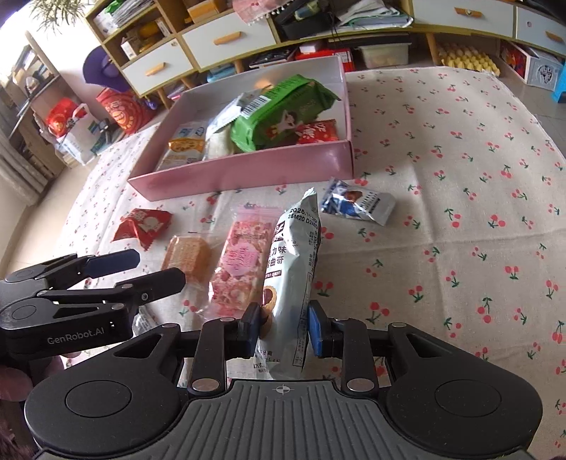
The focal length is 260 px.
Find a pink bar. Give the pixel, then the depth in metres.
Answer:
(241, 265), 0.187 metres

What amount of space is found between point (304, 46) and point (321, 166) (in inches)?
37.36

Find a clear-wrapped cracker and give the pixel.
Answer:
(186, 257)

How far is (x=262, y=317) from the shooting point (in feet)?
0.389

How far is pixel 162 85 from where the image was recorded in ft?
3.284

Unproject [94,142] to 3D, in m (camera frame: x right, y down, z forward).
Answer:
(-1.283, -0.690, 1.351)

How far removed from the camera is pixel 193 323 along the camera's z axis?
0.651 ft

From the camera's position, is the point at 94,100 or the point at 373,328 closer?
the point at 373,328

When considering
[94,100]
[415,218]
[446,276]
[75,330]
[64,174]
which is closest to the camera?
[75,330]

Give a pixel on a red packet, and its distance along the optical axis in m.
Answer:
[145, 223], 0.250 m

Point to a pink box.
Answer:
(248,170)

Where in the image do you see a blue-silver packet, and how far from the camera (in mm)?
(357, 203), 189 mm

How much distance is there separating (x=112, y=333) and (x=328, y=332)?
9.9 centimetres

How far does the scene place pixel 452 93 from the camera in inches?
9.74

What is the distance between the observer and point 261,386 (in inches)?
2.22

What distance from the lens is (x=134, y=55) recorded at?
850 millimetres

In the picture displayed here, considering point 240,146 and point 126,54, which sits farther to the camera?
point 126,54

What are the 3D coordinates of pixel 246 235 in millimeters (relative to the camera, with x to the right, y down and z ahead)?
(-29, -7, 200)

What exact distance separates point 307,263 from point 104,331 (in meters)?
0.104

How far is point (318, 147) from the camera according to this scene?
0.655 ft

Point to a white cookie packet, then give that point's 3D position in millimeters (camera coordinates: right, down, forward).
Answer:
[294,269], at (5, 12, 124)

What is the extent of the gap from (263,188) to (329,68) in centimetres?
20.5

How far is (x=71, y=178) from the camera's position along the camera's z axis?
4.873ft
